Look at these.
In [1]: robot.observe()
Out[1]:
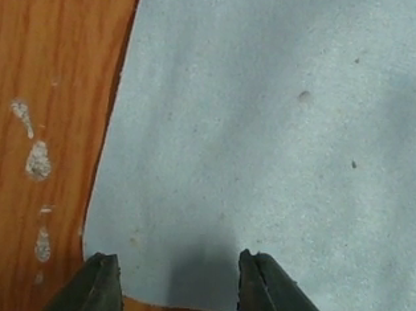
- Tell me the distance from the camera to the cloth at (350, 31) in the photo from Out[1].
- 10.1 cm
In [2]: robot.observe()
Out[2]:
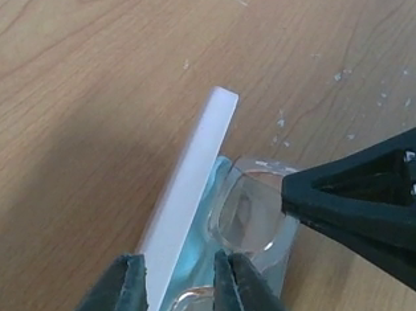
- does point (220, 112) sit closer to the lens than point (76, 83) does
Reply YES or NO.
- YES
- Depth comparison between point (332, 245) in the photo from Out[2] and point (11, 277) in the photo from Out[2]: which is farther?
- Point (332, 245) in the photo from Out[2]
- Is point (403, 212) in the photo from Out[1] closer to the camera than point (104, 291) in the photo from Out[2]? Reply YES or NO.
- NO
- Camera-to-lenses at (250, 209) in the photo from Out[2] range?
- 28.6 cm
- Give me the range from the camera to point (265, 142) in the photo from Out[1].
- 10.1 cm
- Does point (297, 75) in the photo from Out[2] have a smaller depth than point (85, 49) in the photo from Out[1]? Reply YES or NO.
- NO
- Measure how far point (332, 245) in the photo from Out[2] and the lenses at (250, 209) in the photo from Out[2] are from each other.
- 8.4 cm
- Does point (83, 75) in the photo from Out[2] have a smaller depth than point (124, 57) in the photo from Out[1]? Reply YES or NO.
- NO
